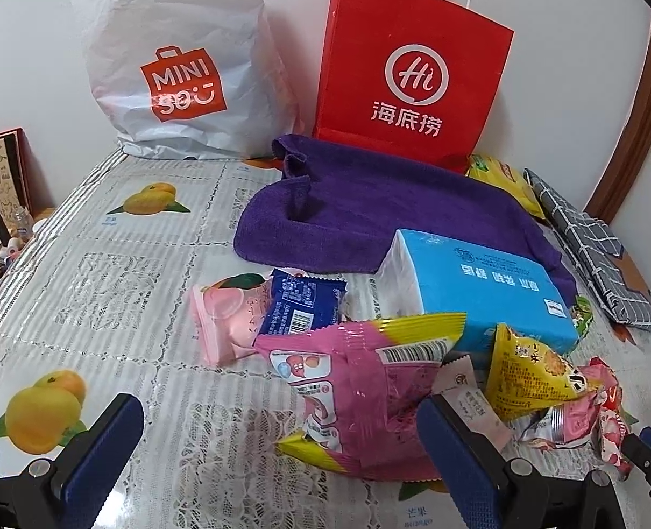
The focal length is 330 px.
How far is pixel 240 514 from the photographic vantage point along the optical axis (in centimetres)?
12.0

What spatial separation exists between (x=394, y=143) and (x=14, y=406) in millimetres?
485

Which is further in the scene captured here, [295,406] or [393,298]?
[393,298]

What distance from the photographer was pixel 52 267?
214 mm

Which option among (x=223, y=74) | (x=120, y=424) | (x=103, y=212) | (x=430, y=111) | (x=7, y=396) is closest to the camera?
(x=120, y=424)

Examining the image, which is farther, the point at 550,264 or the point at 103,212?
the point at 550,264

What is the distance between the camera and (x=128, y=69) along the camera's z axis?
292 millimetres

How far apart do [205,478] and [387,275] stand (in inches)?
7.32

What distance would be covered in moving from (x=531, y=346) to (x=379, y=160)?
12.25 inches

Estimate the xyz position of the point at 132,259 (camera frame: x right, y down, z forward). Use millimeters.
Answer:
(-158, -7, 240)

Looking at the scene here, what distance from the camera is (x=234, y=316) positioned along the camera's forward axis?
190 millimetres

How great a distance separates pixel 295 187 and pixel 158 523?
0.899 ft

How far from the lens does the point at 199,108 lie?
0.338 meters

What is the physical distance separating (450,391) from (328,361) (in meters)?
0.101

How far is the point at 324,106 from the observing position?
396 millimetres

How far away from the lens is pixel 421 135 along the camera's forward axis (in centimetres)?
41.6

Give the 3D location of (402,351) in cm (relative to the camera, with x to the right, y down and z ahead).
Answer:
(3.5, 3.9, 14.4)

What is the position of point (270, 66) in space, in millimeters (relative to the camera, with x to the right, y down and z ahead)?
(-56, -240, 344)

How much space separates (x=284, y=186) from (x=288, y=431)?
20.4cm

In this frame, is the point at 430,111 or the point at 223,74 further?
the point at 430,111

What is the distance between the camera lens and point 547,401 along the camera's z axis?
0.532ft

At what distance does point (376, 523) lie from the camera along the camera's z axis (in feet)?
0.420

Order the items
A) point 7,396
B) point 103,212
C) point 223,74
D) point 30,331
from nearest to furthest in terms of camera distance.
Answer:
point 7,396 < point 30,331 < point 103,212 < point 223,74
